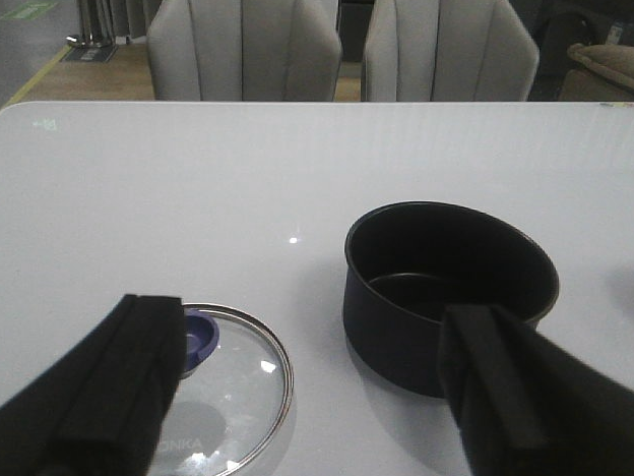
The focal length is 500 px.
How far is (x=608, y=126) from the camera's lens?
0.92m

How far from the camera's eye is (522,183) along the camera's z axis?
0.72 metres

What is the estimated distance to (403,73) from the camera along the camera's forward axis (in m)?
1.33

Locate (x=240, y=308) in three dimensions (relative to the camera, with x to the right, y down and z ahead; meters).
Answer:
(-0.072, 0.066, 0.472)

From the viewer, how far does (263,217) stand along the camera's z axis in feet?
1.97

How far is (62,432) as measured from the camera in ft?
0.23

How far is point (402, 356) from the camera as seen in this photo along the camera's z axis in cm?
38.3

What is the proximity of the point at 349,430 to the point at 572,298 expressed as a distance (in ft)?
0.93

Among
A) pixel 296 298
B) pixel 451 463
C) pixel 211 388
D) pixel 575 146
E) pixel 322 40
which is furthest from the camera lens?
pixel 322 40

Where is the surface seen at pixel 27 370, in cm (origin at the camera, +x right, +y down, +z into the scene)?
(-22.8, 10.4, 40.1)

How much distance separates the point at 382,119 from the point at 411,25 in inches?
21.72

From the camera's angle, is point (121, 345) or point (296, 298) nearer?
point (121, 345)

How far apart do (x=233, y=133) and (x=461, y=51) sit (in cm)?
83.3

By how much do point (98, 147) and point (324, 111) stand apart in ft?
1.27

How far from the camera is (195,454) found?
354mm

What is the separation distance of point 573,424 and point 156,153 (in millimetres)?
712

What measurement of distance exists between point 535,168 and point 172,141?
553 millimetres

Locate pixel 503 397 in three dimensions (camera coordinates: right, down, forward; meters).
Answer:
(0.030, 0.025, 0.082)

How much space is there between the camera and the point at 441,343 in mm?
106

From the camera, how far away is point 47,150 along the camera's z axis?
70.0cm

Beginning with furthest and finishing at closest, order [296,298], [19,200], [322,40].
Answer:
[322,40] → [19,200] → [296,298]

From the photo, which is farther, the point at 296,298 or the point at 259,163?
the point at 259,163
